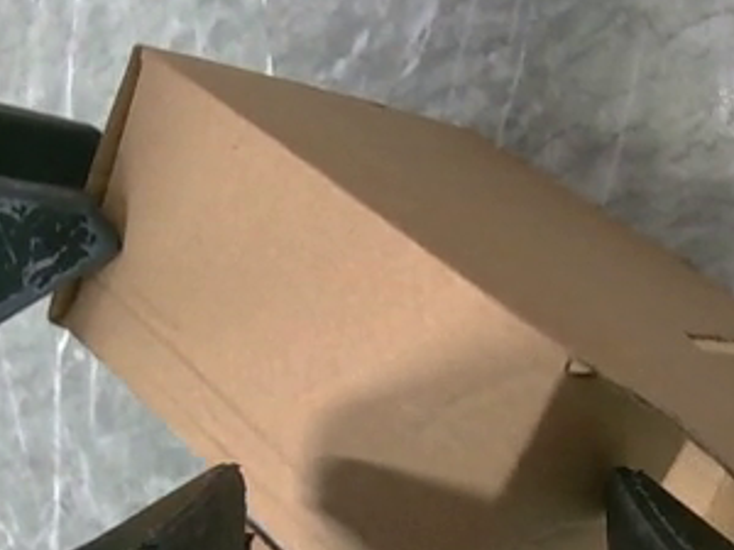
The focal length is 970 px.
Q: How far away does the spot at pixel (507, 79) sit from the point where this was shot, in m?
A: Around 0.247 m
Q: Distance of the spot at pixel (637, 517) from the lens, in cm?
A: Around 11.8 cm
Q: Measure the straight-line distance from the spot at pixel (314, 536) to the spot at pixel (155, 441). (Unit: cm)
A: Around 23.7 cm
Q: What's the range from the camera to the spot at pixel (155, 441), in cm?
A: Around 38.5 cm
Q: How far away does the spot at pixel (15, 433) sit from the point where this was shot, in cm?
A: Around 47.6 cm
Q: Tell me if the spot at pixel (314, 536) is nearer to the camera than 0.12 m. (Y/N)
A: N
